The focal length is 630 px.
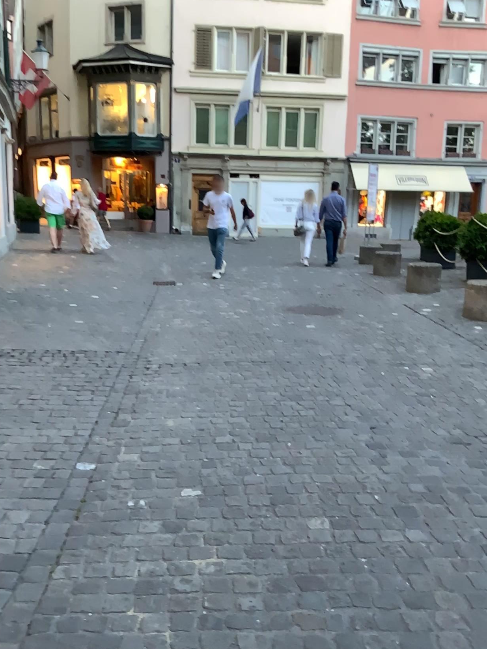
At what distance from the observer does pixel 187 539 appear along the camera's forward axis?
2.40 meters

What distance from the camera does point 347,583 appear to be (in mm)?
2121

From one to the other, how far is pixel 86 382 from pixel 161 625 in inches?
104

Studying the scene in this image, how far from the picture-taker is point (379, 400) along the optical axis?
4138mm

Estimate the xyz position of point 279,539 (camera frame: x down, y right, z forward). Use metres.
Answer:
(0.82, 0.14, 2.40)

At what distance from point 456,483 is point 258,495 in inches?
36.8

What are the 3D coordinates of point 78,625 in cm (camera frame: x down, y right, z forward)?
(92, -51, 191)

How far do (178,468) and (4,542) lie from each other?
2.99 ft

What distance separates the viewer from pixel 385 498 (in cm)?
276

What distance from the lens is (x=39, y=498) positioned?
2.72m

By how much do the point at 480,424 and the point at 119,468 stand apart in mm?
2131

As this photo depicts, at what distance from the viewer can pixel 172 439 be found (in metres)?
3.42

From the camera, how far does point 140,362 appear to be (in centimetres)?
491

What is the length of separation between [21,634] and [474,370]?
4.01m

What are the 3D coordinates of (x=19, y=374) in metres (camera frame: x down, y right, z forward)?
(0.36, -1.61, 4.51)

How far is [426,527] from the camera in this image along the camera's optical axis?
251cm

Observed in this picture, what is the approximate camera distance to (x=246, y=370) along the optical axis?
4743 mm

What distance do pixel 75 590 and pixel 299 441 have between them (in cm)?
158
